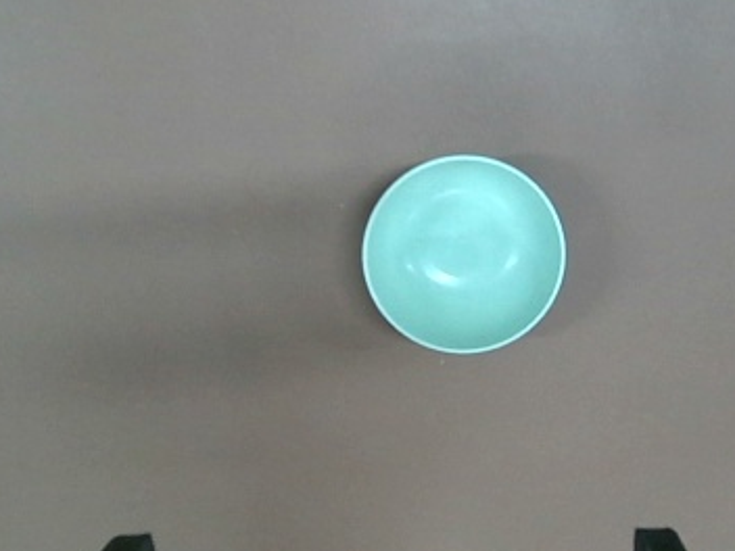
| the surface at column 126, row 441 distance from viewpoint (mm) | 642 |
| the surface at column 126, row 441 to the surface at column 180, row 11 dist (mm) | 323 |
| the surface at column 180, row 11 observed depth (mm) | 556 |
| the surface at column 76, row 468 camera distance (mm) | 652 |
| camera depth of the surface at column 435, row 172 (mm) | 556 |
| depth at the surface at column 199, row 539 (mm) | 656 |
